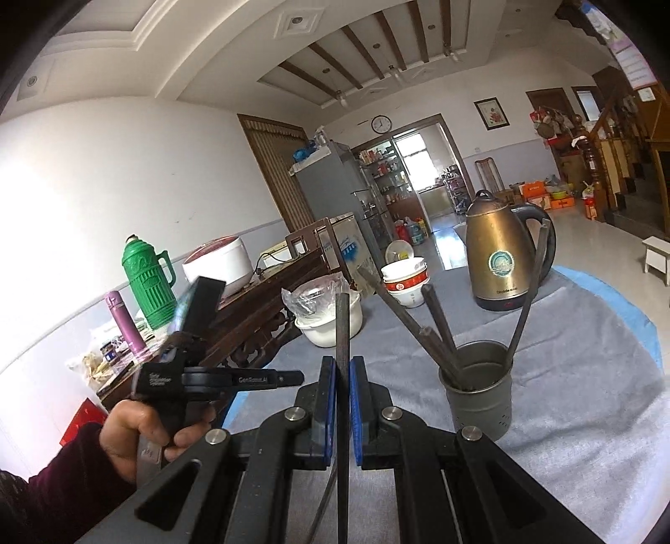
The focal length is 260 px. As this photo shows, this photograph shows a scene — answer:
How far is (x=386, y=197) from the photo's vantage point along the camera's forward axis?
172.86 inches

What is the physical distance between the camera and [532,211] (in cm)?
37.9

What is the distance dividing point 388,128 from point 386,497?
490.5 centimetres

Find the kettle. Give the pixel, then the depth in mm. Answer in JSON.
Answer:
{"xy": [500, 255], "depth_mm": 406}

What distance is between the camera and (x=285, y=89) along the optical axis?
2441 mm

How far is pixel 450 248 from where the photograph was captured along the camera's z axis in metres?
3.165

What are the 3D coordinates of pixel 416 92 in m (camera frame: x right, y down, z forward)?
(1.364, -3.563, 3.324)

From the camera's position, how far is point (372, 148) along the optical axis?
4.169 metres

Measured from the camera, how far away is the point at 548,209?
2.745m

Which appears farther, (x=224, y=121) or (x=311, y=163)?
(x=311, y=163)

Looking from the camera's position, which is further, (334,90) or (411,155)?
(411,155)

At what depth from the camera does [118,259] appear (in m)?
1.111

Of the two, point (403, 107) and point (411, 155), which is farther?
point (411, 155)

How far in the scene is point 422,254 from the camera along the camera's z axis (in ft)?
11.305

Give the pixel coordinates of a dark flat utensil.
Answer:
(342,330)

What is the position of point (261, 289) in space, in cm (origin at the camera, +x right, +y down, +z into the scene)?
(-23.9, -1.8, 77.3)

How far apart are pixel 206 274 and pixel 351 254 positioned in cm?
174.7

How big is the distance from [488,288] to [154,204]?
6.336 ft

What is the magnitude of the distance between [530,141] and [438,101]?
176.8cm

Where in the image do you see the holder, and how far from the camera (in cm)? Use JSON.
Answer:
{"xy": [477, 393], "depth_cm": 19.6}
